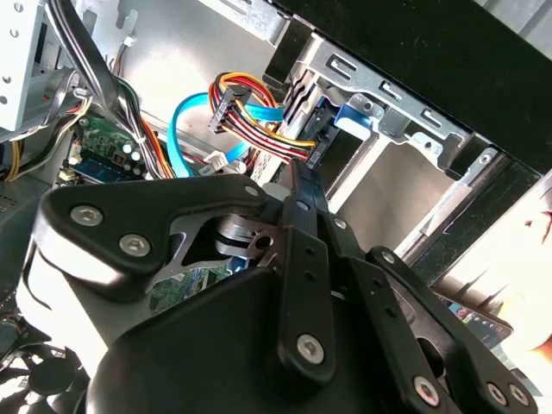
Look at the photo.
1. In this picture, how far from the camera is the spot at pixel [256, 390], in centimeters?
6.1 centimeters
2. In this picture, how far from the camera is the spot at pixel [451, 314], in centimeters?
10.4 centimeters
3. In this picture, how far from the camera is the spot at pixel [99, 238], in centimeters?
7.0 centimeters
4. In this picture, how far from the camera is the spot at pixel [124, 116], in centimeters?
24.1 centimeters
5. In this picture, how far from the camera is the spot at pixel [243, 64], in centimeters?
29.4 centimeters
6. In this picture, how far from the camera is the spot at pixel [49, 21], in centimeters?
16.5 centimeters
